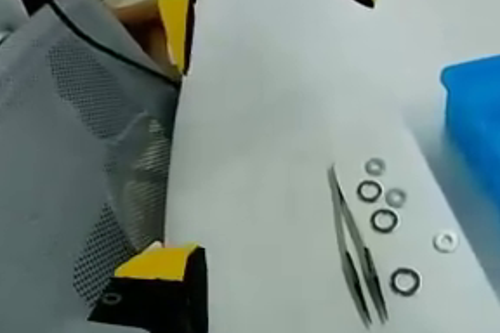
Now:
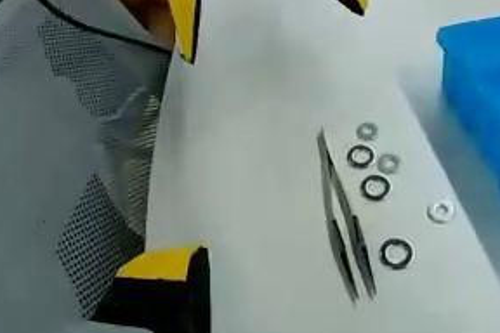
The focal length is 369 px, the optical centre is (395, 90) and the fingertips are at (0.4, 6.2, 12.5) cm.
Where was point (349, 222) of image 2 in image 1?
[361, 254]
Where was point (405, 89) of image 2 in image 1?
[410, 127]
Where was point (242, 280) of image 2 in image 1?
[250, 302]
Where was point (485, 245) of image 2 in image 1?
[487, 273]
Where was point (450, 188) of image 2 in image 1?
[454, 220]
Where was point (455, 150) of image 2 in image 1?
[459, 184]
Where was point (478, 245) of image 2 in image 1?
[481, 273]
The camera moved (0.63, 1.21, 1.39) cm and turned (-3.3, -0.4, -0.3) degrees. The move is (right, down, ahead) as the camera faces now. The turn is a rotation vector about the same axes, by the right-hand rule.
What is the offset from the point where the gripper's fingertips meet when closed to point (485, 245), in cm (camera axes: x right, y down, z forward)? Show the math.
Match in image 1: (487, 273)
Lens distortion: too large to triangulate
Estimated depth ≈ 19.4 cm
Right of the camera ≈ 5.2 cm
Down from the camera ≈ 8.9 cm
Offset = (right, down, depth) - fingertips = (5.2, 8.9, 19.4) - (0.4, 6.2, 12.5) = (4.8, 2.7, 6.9) cm
Between the fingers? no
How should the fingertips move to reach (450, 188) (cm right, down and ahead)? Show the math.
Match in image 1: (454, 220)
Lens distortion: small
Corrected for the turn = (454, 220) rotated by (3.3, 0.4, 0.3) degrees = (455, 197)
Shift in y = 197 - 188 = 9 px, too small to triangulate
Estimated depth ≈ 22.4 cm
Right of the camera ≈ 3.5 cm
Down from the camera ≈ 6.1 cm
Offset = (right, down, depth) - fingertips = (3.5, 6.1, 22.4) - (0.4, 6.2, 12.5) = (3.1, -0.1, 9.9) cm
Between the fingers? no
